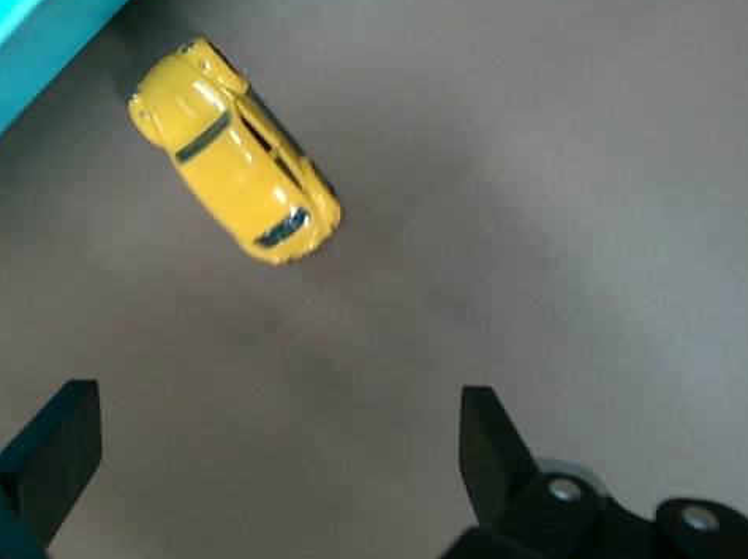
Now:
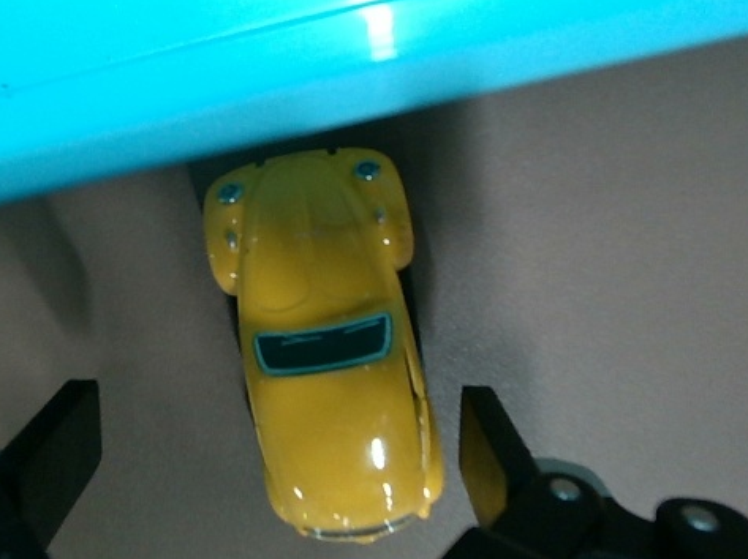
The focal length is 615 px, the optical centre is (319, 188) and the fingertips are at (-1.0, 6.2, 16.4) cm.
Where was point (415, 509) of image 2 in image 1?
[311, 206]
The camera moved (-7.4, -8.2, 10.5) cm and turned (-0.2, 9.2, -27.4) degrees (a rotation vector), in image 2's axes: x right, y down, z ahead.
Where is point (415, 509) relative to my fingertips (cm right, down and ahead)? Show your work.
In image 1: (311, 206)
Lens distortion: small
Without the rotation = (311, 206) rotated by (0.2, -9.2, 27.4) degrees = (208, 175)
Parallax in y = 175 - 509 = -334 px
Pixels from centre = 175 - 188 = -13 px
Depth = (focal length · move down - pixels from centre · move ahead) / parallax = (615 · (-8.2) - (-13) · 10.5) / (-334) = (-5043 - (-136.5)) / (-334) = -4906.5 / (-334) = 14.7 cm
Right of the camera = (x - centre x) · depth / focal length = (415 - 319) · 14.7 / 615 = 2.3 cm
Down from the camera = (y - centre y) · depth / focal length = (509 - 188) · 14.7 / 615 = 7.7 cm
From the fingertips = (right, down, depth) - fingertips = (2.3, 7.7, 14.7) - (-1.0, 6.2, 16.4) = (3.3, 1.5, -1.7) cm
Between the fingers? maybe
